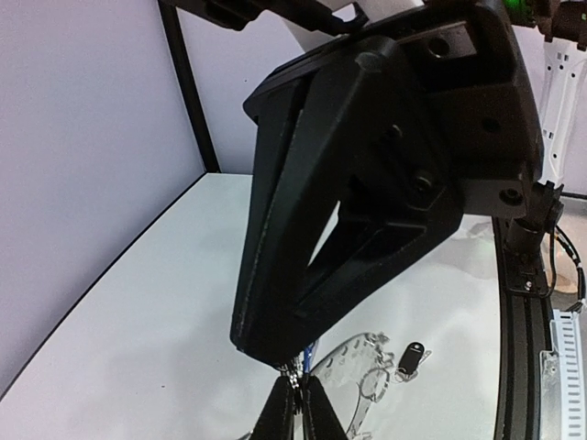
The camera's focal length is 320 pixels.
closer to camera (point (x=408, y=391) vs point (x=25, y=214))	Point (x=408, y=391)
closer to camera (point (x=491, y=366) vs point (x=216, y=62))	Point (x=491, y=366)
closer to camera (point (x=412, y=292) vs point (x=147, y=72))	Point (x=412, y=292)
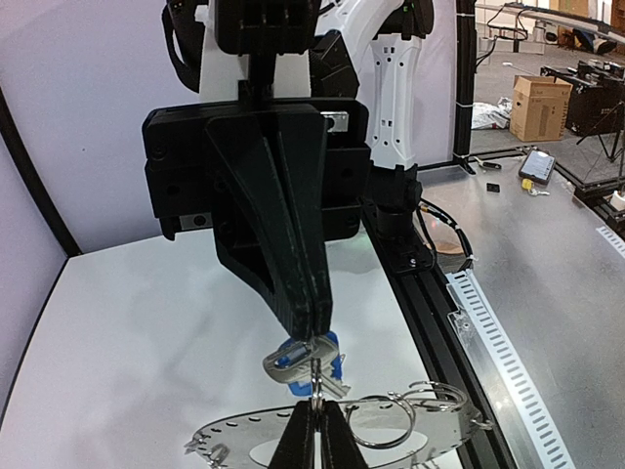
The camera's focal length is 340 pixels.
closer to camera (point (x=73, y=155) vs point (x=389, y=43))	Point (x=389, y=43)
closer to camera (point (x=233, y=355) vs point (x=261, y=15))	Point (x=261, y=15)
closer to camera (point (x=235, y=282) vs point (x=172, y=247))	Point (x=235, y=282)
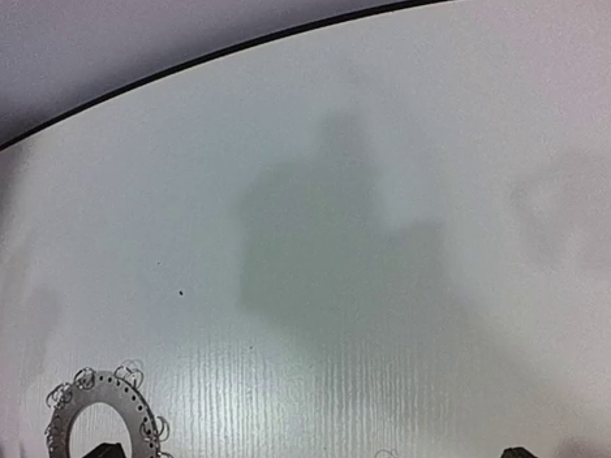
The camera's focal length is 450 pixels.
closer to camera (point (x=381, y=380) vs point (x=507, y=69))	Point (x=381, y=380)
closer to camera (point (x=60, y=44) vs point (x=214, y=413))	Point (x=214, y=413)
closer to camera (point (x=272, y=98) vs point (x=516, y=146))	Point (x=516, y=146)
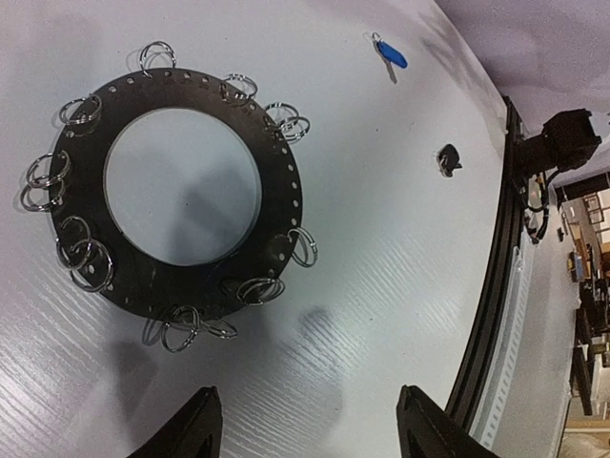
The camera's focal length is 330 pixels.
closer to camera (point (x=302, y=197) vs point (x=226, y=242))	Point (x=226, y=242)
closer to camera (point (x=370, y=278) vs point (x=157, y=159))	Point (x=157, y=159)
closer to camera (point (x=256, y=43) vs point (x=169, y=28))	Point (x=169, y=28)
